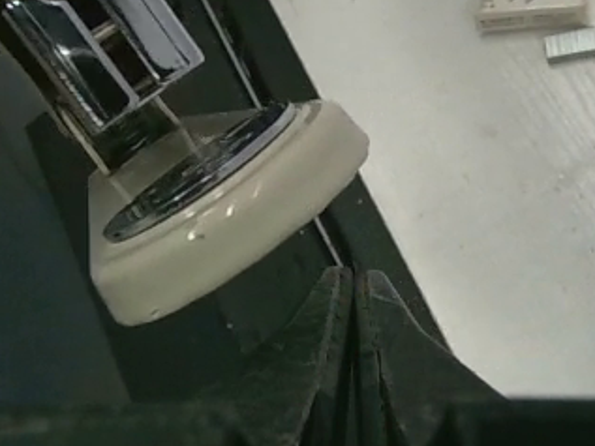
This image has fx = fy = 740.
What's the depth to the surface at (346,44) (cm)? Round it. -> 39 centimeters from the camera.
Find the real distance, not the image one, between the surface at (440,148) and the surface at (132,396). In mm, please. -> Around 210 millimeters, point to point.
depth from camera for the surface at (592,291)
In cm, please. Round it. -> 33 centimeters or so.
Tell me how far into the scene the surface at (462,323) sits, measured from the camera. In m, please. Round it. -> It's about 0.35 meters away.
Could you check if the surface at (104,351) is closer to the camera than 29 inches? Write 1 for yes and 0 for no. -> 1
